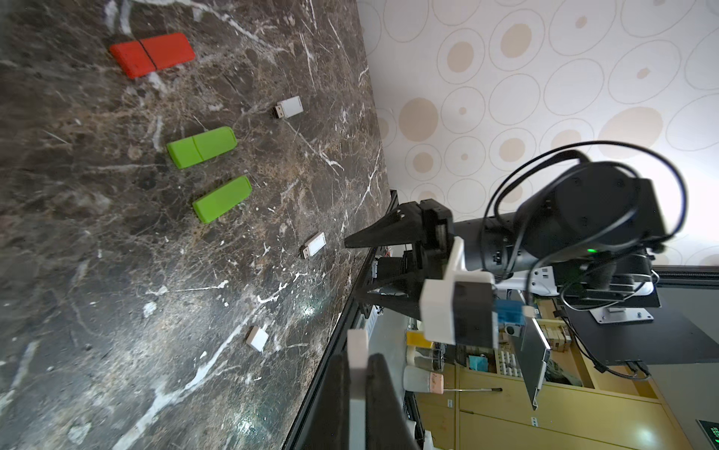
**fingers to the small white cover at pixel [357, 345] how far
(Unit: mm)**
9 mm

